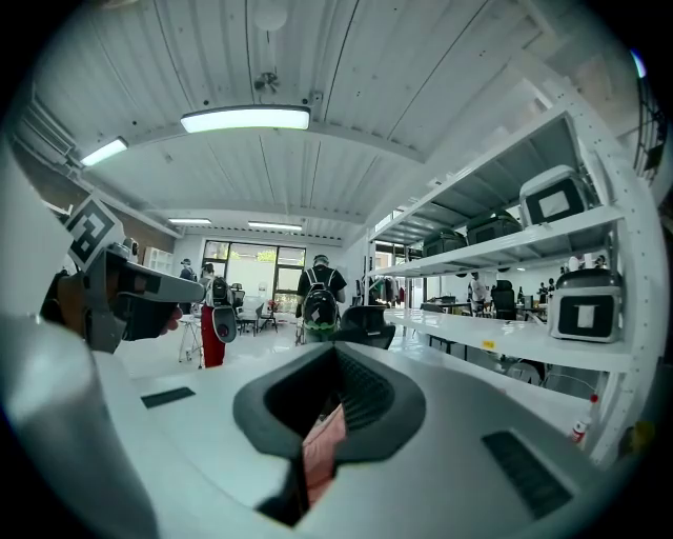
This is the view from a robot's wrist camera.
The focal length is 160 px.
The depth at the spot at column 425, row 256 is 115 centimetres.
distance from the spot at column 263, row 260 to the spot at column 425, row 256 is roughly 415 centimetres
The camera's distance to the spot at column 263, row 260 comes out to 426 centimetres.
